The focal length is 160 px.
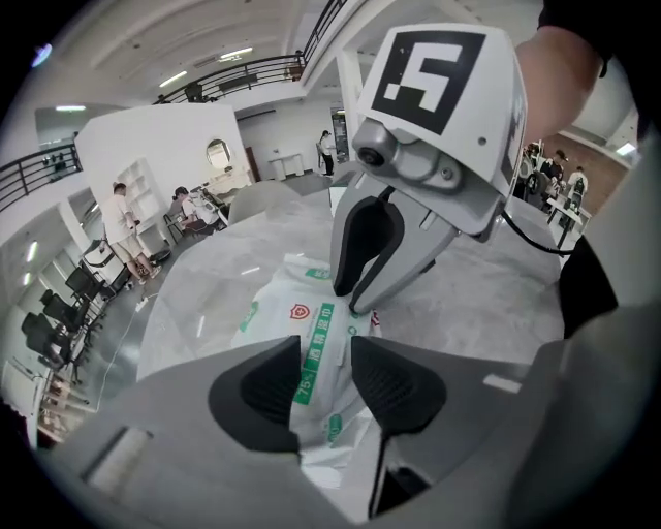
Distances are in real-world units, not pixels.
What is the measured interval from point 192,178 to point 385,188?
3890 mm

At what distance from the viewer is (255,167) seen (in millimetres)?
4097

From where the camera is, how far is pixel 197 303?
208mm

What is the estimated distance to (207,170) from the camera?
237.7 centimetres

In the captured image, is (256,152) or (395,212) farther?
(256,152)

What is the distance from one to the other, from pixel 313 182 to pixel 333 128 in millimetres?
2728

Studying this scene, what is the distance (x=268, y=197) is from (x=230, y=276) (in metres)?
0.503

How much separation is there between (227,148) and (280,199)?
10.216 ft

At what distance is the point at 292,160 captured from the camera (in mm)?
4888

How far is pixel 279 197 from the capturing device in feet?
2.127

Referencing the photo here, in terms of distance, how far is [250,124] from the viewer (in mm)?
3645

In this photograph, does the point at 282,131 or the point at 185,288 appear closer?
the point at 185,288

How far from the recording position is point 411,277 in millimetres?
99

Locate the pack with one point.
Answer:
(279, 309)

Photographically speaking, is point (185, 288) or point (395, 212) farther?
point (185, 288)

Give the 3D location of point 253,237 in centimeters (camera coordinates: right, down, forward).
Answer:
(-17.9, -5.6, 34.6)

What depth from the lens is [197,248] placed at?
1.184 feet

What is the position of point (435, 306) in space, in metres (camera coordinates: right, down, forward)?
(0.125, 0.054, 0.159)
